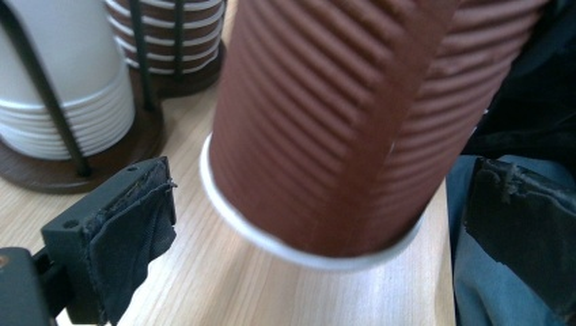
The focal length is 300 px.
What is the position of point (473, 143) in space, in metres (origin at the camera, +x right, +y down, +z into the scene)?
(0.210, -0.022, 0.332)

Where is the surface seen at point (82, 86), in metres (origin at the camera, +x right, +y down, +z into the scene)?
(-0.104, -0.039, 0.148)

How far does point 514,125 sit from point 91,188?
0.394 m

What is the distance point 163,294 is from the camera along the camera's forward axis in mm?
163

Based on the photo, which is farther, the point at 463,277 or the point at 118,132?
the point at 463,277

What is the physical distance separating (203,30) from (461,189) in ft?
0.891

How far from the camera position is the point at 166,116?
23.0cm

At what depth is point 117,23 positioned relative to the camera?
0.205 m

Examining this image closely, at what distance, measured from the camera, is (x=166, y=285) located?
0.544ft

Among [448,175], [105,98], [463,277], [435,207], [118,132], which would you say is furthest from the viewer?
[448,175]

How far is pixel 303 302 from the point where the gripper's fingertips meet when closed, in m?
0.104

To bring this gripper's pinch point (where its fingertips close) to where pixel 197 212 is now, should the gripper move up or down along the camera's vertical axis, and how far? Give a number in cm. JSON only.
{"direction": "down", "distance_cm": 2.5}

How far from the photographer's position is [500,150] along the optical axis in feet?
1.041

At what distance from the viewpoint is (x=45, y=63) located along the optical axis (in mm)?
130

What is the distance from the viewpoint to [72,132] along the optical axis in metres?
0.146

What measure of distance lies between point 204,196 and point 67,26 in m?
0.118

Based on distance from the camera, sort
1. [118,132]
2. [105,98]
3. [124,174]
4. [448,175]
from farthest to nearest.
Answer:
1. [448,175]
2. [118,132]
3. [105,98]
4. [124,174]

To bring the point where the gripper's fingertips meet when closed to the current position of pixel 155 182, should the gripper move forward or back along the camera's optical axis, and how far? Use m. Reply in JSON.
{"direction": "back", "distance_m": 0.032}

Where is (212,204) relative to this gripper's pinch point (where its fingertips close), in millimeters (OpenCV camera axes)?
(-61, 21, 88)

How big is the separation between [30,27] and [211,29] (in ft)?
0.414

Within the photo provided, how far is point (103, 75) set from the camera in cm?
15.6

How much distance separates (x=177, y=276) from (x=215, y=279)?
22 mm

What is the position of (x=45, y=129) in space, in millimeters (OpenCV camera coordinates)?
(-127, -18, 154)

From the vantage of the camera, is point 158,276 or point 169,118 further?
point 169,118

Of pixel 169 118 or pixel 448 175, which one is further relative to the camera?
pixel 448 175

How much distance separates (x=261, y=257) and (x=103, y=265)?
0.135 m

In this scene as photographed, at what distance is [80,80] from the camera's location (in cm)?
14.6
